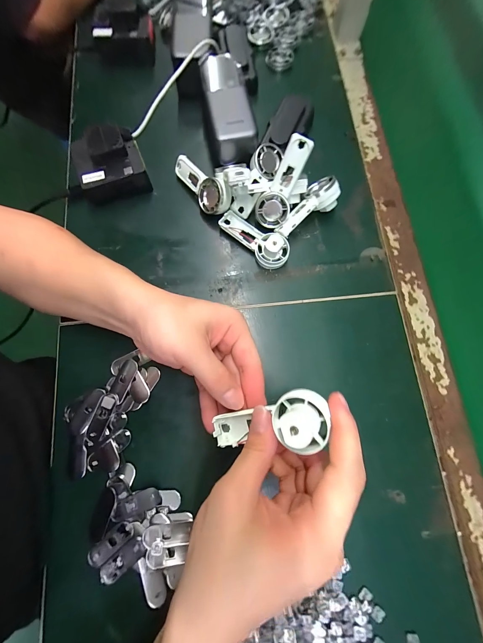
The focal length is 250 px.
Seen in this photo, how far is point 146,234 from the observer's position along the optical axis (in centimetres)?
32.4

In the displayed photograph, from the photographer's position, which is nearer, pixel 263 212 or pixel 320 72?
pixel 263 212

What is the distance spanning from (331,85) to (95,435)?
56.4 centimetres

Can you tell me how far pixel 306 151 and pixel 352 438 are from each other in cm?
27.5

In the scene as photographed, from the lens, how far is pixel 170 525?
9.43 inches

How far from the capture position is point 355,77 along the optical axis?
40.1 cm

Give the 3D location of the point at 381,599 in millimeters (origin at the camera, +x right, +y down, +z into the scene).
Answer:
(130, 259, 232)

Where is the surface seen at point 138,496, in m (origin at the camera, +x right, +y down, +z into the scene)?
(-0.101, 0.173, 0.245)

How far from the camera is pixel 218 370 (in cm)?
18.9

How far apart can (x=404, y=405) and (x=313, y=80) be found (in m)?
0.471

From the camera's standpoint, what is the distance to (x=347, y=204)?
0.340 metres

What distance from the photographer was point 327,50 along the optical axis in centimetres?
39.8

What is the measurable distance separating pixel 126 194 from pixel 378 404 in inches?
15.72

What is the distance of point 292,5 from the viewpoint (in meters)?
0.415

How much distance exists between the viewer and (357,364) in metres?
0.291

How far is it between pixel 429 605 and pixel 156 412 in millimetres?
319

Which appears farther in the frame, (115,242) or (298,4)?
(298,4)

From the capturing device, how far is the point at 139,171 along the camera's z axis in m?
0.314

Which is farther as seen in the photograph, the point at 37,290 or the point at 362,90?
the point at 362,90

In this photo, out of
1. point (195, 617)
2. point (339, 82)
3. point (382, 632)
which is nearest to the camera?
point (195, 617)

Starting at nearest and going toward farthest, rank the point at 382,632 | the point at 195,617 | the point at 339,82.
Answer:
1. the point at 195,617
2. the point at 382,632
3. the point at 339,82

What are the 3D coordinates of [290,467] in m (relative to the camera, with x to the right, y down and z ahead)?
(0.039, 0.116, 0.199)

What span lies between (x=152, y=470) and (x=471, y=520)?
1.064ft
